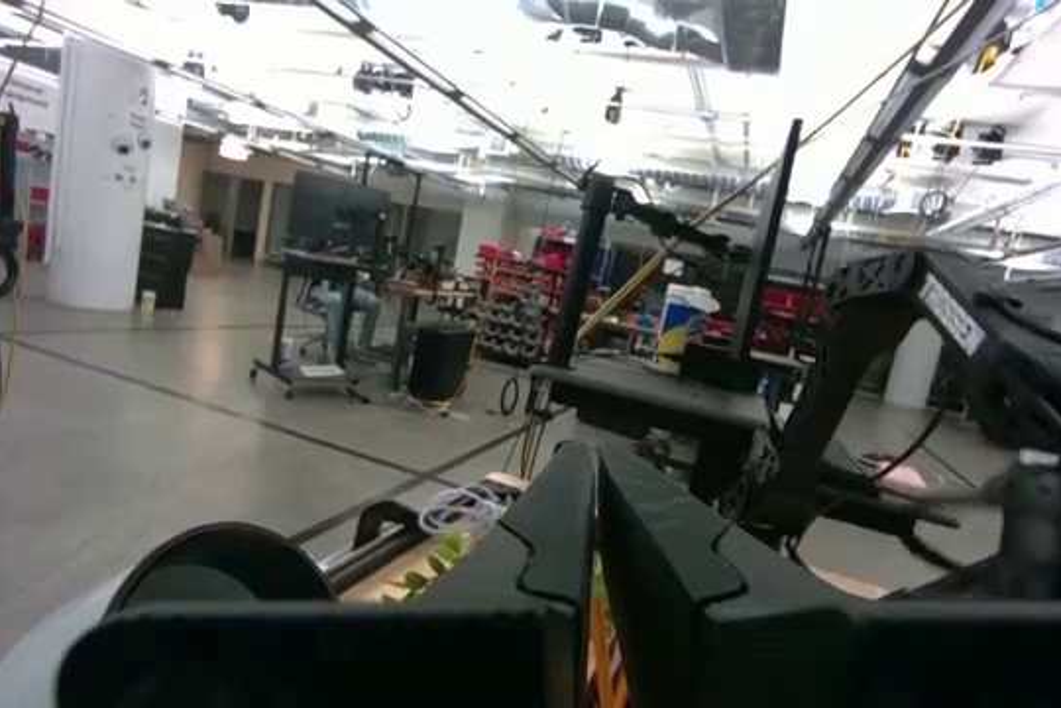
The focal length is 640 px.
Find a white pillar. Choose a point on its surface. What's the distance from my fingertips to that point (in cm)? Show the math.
Where the fingertips would meet: at (597, 472), depth ≈ 11.0 cm
White pillar: at (107, 79), depth ≈ 400.1 cm
Ahead = object depth - fingertip depth = 400.1 - 11.0 = 389.1 cm
Right of the fingertips ≈ -275.1 cm
Down from the fingertips ≈ -180.7 cm
Total distance = √(ahead² + right² + down²) = √(389.1² + (-275.1)² + (-180.7)²) = 509.6 cm
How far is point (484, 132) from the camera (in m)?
4.99
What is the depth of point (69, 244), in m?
4.11
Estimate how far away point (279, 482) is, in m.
2.52
